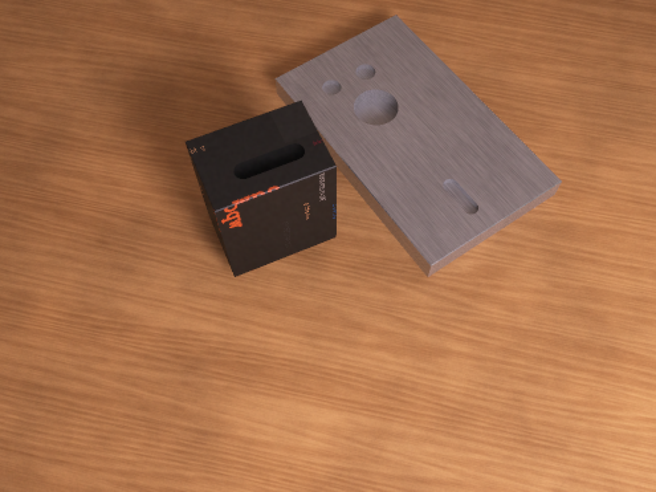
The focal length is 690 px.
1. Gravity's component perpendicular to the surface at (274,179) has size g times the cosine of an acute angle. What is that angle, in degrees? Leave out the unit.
1
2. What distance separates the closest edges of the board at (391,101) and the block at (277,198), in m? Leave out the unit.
0.019
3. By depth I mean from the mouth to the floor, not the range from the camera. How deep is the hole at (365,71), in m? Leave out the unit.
0.004
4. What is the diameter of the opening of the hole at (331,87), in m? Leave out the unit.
0.012
